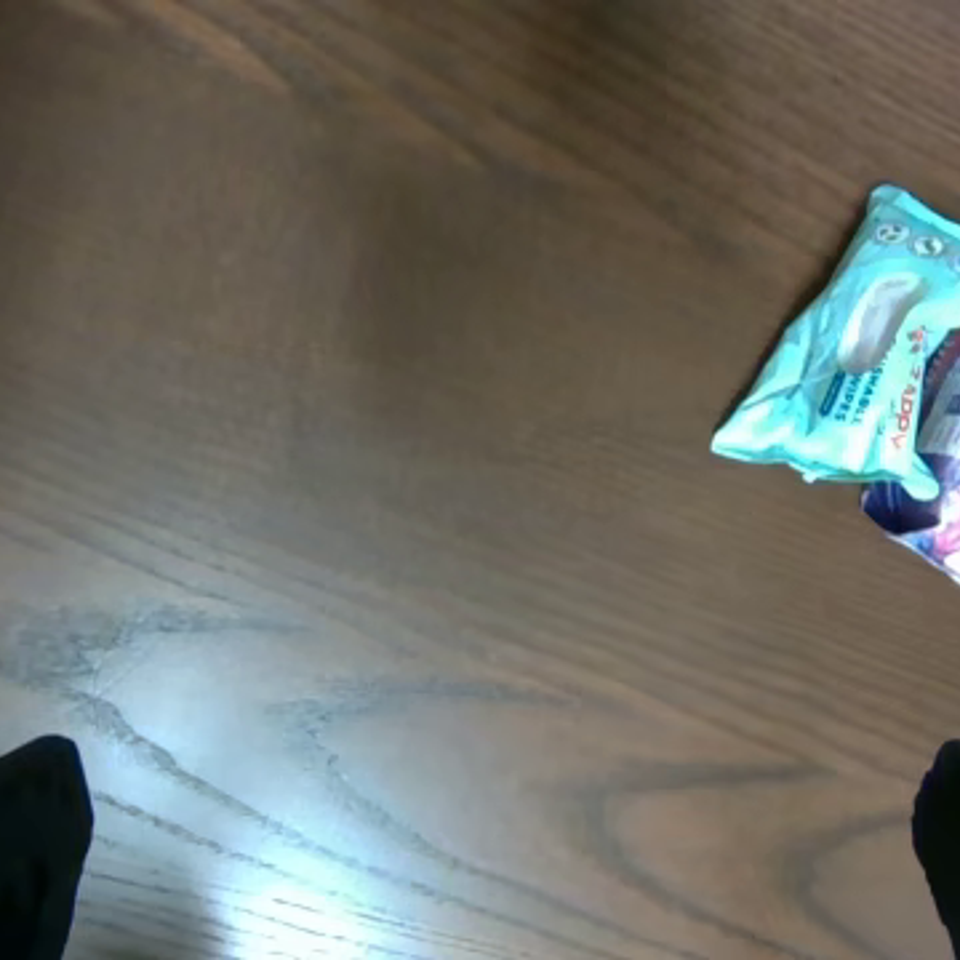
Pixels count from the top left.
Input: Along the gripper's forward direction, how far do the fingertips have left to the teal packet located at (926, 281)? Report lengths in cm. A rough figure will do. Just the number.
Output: 24
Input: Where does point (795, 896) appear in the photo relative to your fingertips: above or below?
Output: below
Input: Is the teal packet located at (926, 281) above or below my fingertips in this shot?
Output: above
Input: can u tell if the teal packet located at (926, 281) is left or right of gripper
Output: right
